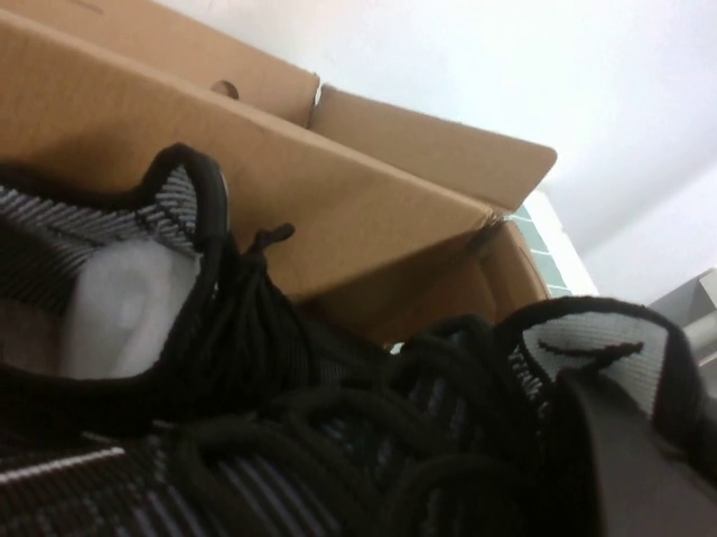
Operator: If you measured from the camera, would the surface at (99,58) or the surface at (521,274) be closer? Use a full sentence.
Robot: The nearer to the camera, of the surface at (99,58) and the surface at (521,274), is the surface at (99,58).
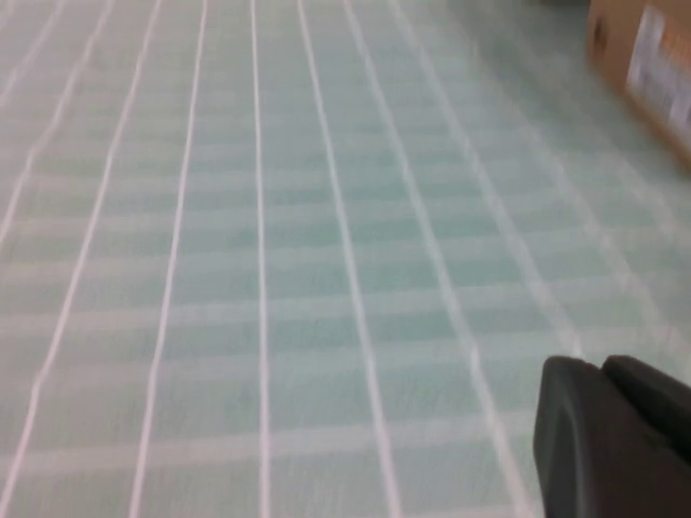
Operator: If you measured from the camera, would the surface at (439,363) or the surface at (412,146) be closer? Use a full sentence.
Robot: The nearer to the camera, of the surface at (439,363) and the surface at (412,146), is the surface at (439,363).
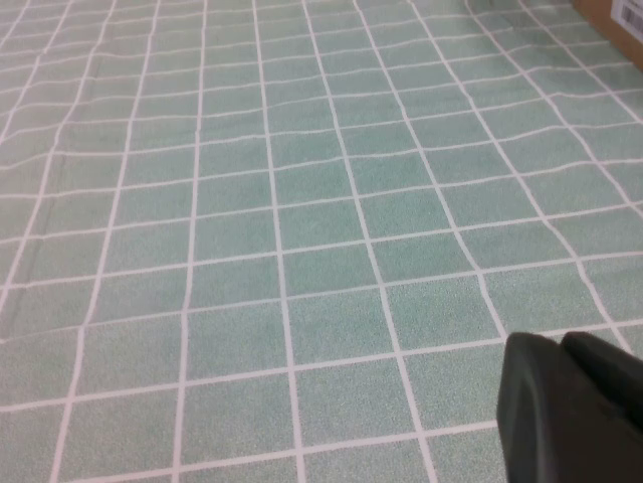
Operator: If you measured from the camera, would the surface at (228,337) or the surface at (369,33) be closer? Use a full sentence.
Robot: The nearer to the camera, of the surface at (228,337) and the surface at (369,33), is the surface at (228,337).
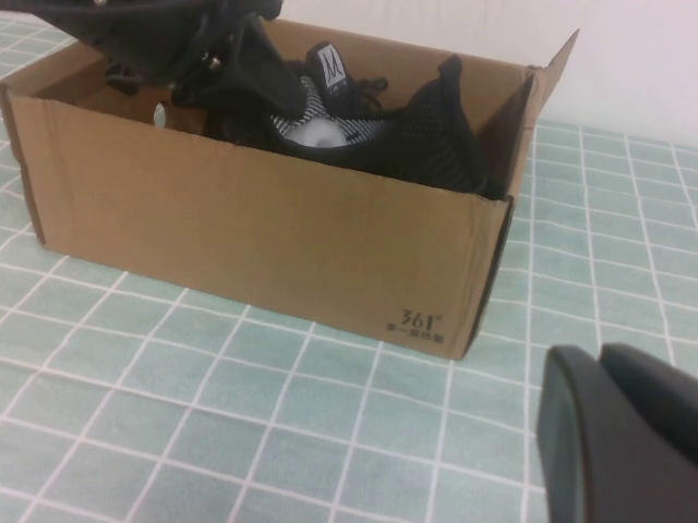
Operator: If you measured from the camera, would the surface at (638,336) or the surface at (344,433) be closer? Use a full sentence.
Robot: The nearer to the camera, of the surface at (638,336) and the surface at (344,433), is the surface at (344,433).
